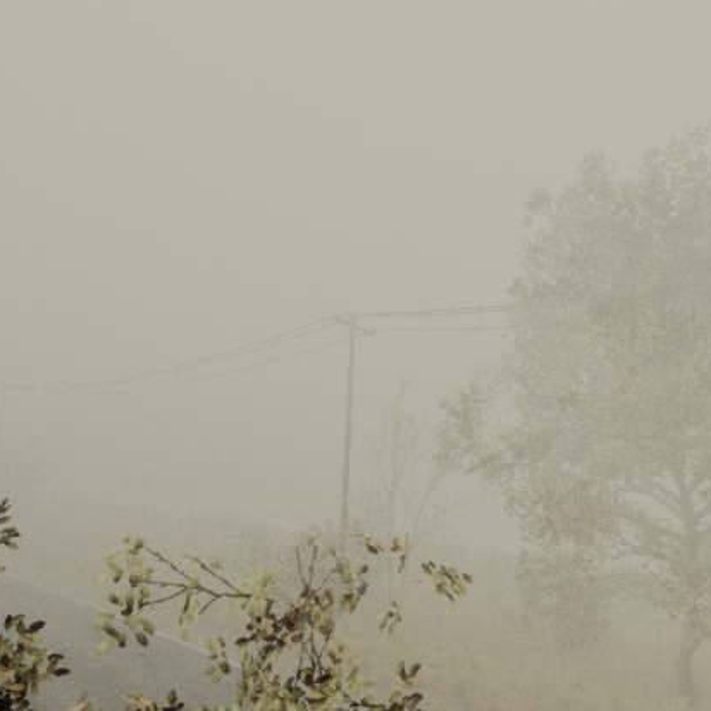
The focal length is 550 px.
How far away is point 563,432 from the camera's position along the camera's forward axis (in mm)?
16617

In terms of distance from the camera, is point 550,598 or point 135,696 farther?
point 550,598

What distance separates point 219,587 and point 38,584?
8398 mm

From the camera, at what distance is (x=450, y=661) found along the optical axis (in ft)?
52.6

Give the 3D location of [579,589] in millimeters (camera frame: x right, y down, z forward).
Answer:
(7193, 7754, 18120)

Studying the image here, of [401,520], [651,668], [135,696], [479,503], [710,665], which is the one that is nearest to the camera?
[135,696]

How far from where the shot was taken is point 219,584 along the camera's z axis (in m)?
25.9

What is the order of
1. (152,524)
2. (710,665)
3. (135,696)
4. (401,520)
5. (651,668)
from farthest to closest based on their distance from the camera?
(401,520) > (152,524) > (710,665) > (651,668) > (135,696)

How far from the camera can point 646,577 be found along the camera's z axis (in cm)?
1673

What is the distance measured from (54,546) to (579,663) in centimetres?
3070

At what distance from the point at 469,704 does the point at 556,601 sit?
4.78m

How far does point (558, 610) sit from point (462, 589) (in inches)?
613

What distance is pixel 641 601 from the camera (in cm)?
1749

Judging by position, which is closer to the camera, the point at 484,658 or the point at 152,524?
the point at 484,658

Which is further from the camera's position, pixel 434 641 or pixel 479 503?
pixel 479 503

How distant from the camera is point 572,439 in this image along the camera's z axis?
1762 cm

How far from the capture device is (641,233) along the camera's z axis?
1390cm

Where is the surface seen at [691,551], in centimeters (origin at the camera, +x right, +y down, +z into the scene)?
(915, 553, 1569)

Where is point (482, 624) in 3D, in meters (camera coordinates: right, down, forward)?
(4.80, 10.44, 20.92)

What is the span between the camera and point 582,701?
14.4 metres
